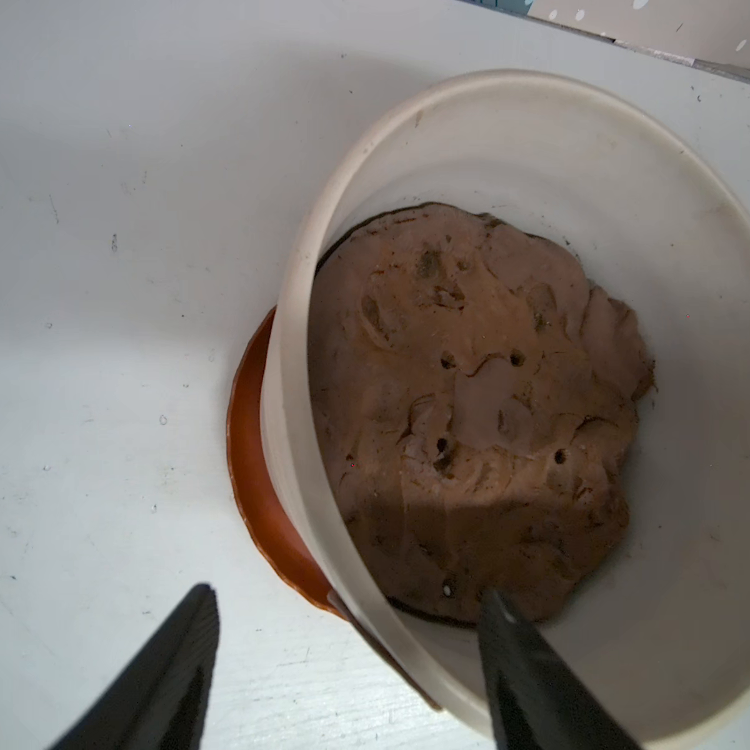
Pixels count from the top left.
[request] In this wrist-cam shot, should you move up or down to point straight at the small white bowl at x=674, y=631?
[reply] Down.
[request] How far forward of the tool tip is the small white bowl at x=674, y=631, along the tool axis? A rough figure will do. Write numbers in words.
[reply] Three centimetres.
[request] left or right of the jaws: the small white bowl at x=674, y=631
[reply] Right.
